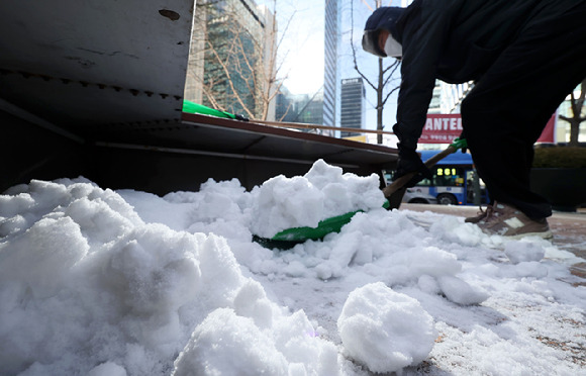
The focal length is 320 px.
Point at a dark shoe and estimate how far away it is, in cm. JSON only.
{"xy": [512, 222], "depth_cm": 114.5}
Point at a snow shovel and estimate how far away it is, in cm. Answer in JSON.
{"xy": [344, 219], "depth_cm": 98.6}
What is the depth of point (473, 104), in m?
1.159
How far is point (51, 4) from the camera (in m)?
0.620
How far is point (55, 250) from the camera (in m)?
0.481
